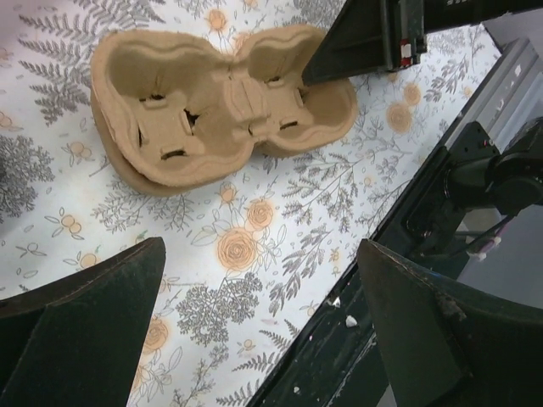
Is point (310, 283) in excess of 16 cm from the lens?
yes
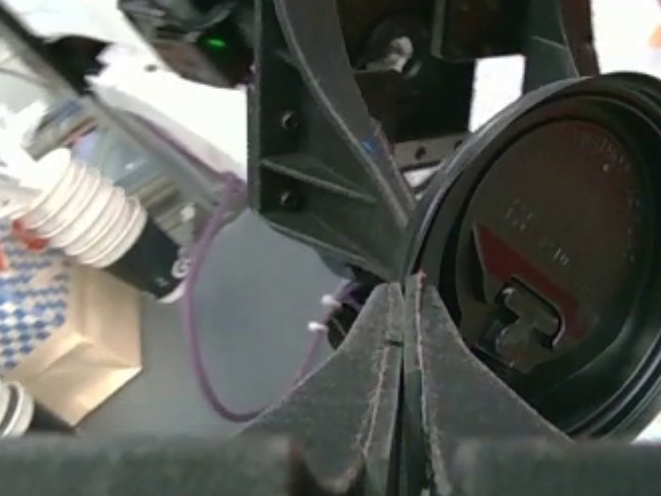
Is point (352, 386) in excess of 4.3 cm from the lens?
yes
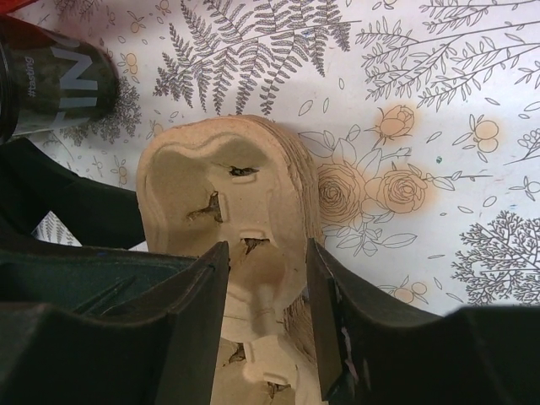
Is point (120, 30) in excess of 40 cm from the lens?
no
